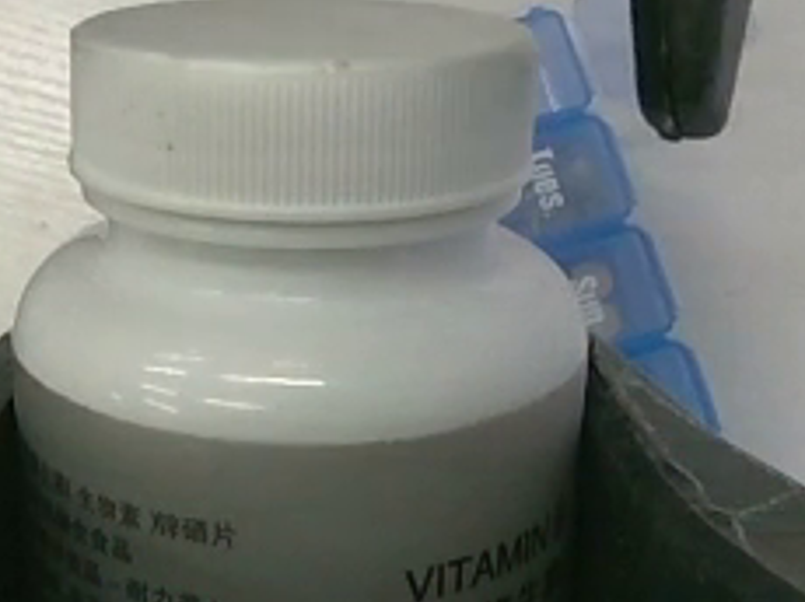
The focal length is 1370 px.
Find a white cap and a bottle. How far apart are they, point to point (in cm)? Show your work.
White cap: at (218, 106), depth ≈ 9.8 cm
Bottle: at (302, 383), depth ≈ 9.9 cm
Gap across the image ≈ 2.1 cm
Depth gap = 9.9 - 9.8 = 0.1 cm
Distance = √(gap across the image² + depth gap²) = √(2.1² + 0.1²) = 2.1 cm
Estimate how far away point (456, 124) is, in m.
0.101
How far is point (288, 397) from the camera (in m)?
0.099
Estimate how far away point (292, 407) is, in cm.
9.8
